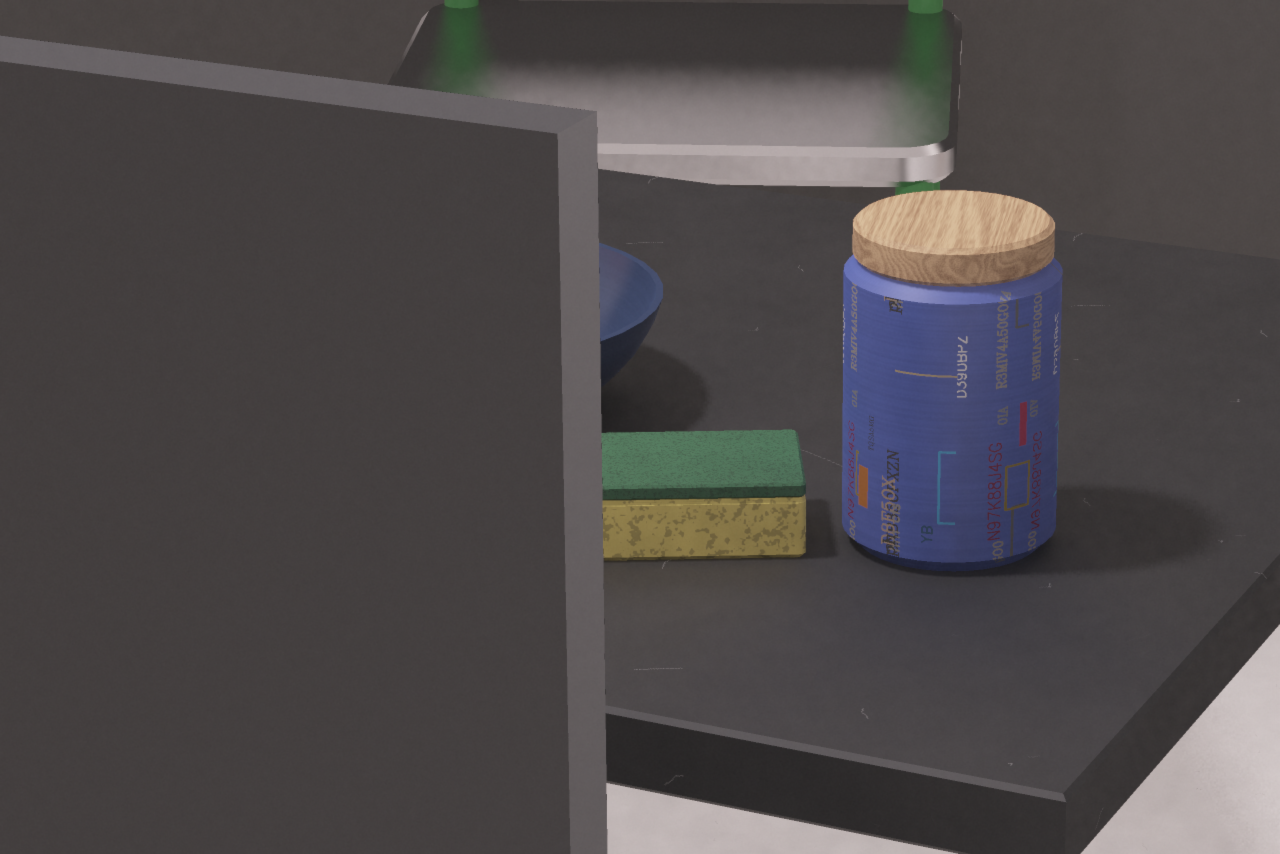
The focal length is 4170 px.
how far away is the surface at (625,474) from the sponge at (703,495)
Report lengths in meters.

0.03

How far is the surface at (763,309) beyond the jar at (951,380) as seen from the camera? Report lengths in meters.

0.32

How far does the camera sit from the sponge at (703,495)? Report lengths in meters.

1.57

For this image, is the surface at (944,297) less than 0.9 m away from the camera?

No

